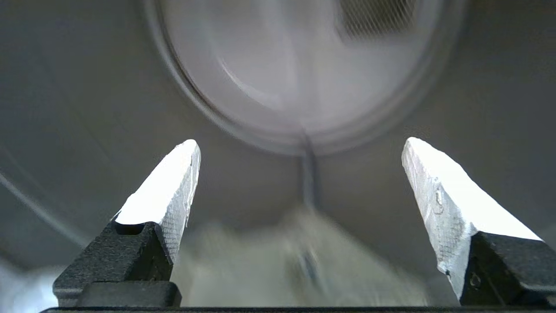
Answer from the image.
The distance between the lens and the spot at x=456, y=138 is 63.5 centimetres.
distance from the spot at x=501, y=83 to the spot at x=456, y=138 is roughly 13.5 centimetres
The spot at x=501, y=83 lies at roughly 56.2 centimetres from the camera.
